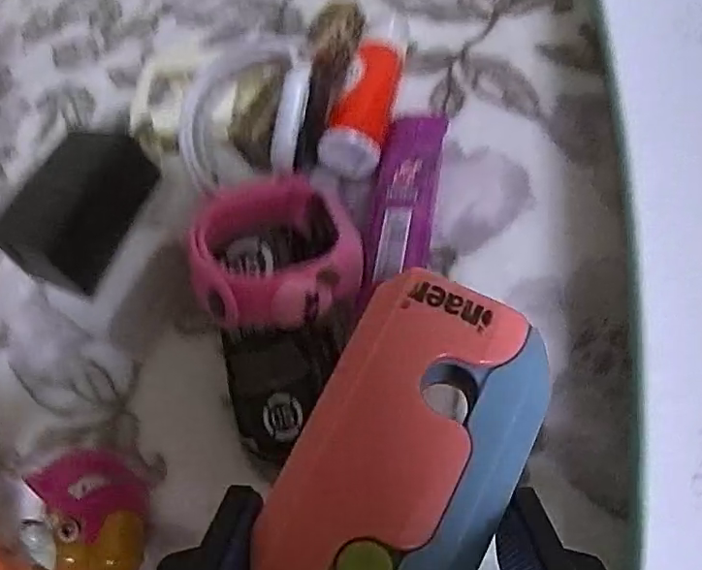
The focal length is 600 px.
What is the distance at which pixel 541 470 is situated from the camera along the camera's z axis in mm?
146

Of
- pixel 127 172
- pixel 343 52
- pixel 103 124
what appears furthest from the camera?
pixel 103 124

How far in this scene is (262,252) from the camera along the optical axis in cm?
16.9

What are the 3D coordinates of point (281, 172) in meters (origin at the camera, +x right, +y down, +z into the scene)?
(-0.023, -0.037, 0.192)

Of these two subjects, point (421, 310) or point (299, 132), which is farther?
point (299, 132)

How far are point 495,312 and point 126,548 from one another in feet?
0.40

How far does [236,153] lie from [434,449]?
0.483 feet

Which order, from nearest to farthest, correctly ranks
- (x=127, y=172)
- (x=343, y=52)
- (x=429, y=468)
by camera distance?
1. (x=429, y=468)
2. (x=127, y=172)
3. (x=343, y=52)

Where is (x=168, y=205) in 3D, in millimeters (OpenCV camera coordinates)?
(-71, -32, 225)

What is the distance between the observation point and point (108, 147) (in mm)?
176

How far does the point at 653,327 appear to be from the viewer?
0.15 m

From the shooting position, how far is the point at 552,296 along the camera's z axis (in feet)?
0.55

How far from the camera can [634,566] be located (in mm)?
109

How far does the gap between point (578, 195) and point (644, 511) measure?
0.342ft

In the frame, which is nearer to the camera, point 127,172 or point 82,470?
point 82,470

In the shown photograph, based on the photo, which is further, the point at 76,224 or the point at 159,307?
the point at 159,307

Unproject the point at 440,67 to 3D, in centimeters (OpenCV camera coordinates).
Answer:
(3.4, -8.5, 22.0)

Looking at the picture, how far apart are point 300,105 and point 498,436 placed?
0.12 metres

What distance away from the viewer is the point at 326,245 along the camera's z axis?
0.17m

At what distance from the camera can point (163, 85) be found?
228mm

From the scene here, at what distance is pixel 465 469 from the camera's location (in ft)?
0.33

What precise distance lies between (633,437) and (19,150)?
312 mm

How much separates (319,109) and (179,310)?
0.08 meters
